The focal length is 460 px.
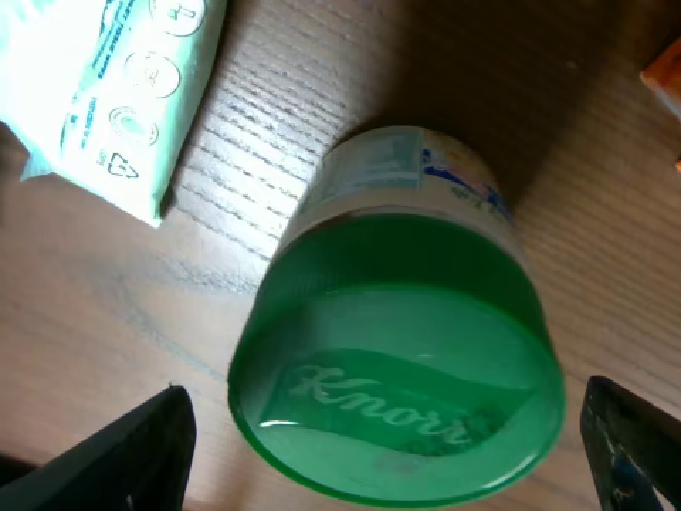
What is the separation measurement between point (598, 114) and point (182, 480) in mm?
144

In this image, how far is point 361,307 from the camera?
2.98 inches

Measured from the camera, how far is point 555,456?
0.718ft

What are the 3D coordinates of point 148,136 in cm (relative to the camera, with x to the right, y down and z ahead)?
(-5.3, -3.3, 13.3)

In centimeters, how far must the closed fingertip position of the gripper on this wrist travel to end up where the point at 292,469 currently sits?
2.0

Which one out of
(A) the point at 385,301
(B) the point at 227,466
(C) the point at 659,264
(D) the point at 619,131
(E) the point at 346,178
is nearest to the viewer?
(A) the point at 385,301

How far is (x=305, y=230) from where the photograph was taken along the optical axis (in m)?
0.100

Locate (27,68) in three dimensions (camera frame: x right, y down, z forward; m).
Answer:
(-0.079, -0.047, 0.123)

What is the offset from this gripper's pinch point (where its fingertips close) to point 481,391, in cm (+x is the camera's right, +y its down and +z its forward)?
(1.7, -1.1, -1.6)

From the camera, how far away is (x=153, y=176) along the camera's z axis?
14.6 cm

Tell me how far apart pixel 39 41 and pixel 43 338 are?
0.149 metres

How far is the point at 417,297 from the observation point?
0.074 metres

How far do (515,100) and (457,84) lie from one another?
1.8cm

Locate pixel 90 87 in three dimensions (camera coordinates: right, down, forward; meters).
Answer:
(-0.064, -0.043, 0.122)

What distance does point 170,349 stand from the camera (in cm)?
21.3

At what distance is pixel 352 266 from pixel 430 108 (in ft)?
0.259

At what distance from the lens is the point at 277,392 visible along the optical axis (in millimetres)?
85

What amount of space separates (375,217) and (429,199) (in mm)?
13

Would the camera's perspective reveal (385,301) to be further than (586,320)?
No

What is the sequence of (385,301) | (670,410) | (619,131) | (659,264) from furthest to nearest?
(670,410) → (659,264) → (619,131) → (385,301)

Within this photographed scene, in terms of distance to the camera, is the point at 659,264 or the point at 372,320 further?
the point at 659,264

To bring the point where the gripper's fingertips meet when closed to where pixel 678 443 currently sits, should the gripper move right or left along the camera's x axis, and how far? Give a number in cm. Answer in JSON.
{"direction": "right", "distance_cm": 4.1}

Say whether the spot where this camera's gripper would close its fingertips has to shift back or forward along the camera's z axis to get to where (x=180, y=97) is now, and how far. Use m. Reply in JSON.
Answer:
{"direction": "forward", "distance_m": 0.031}

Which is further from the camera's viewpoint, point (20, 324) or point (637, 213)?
point (20, 324)

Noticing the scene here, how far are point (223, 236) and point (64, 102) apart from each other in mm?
66

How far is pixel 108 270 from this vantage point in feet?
0.631

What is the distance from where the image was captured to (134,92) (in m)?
0.121
